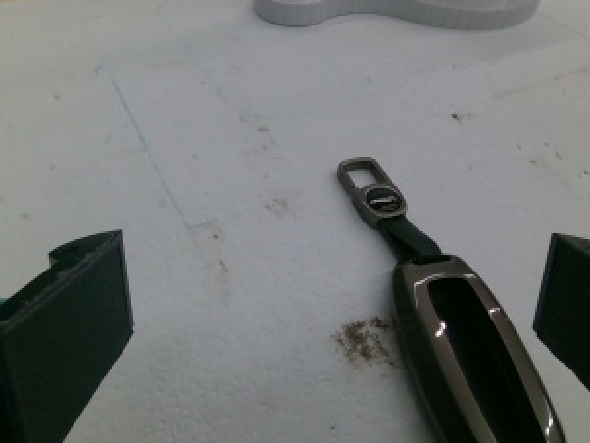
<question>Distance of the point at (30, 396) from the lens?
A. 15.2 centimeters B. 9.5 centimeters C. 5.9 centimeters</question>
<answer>C</answer>
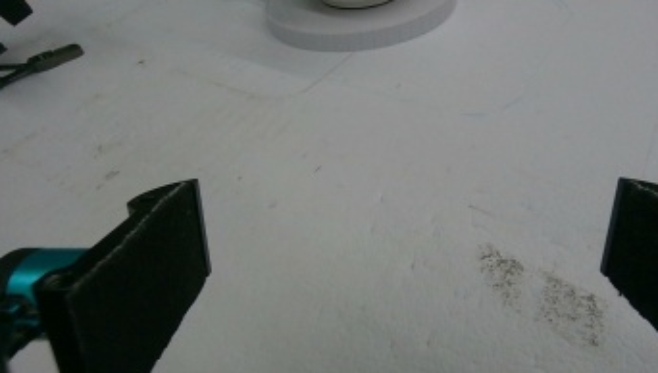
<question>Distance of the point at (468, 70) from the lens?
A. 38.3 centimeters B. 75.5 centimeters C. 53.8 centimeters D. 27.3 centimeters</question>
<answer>D</answer>
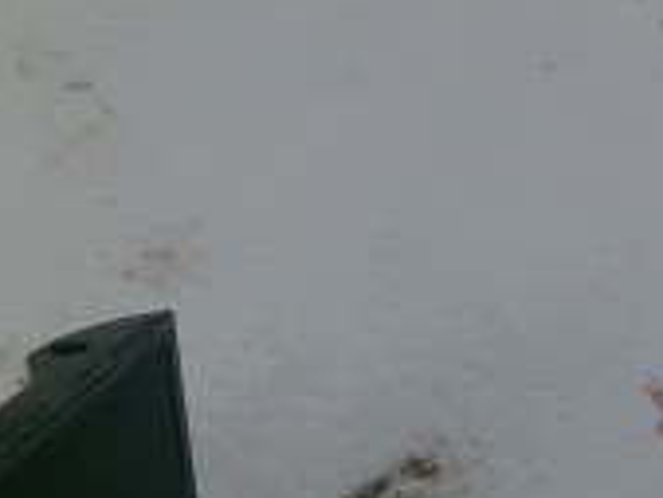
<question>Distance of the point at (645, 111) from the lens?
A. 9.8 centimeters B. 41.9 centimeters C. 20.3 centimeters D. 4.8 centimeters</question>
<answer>C</answer>
